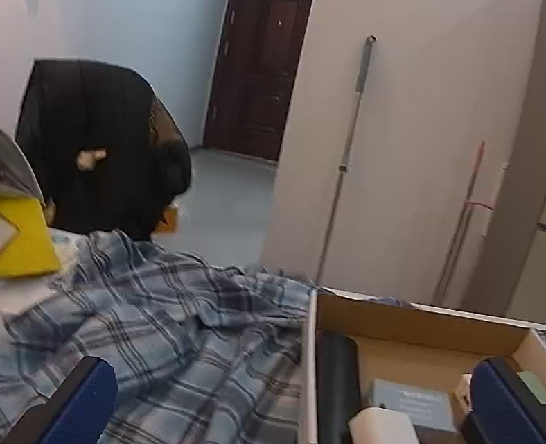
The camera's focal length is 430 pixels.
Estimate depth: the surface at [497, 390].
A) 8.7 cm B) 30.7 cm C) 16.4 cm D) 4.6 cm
A) 8.7 cm
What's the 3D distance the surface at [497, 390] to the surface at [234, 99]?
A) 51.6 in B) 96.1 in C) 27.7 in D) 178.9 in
D) 178.9 in
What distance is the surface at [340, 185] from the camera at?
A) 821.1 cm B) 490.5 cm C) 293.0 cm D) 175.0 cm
D) 175.0 cm
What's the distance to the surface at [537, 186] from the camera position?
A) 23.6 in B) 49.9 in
B) 49.9 in
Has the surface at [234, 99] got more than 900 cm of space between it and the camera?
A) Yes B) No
B) No
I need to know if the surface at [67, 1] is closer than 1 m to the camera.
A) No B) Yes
A) No
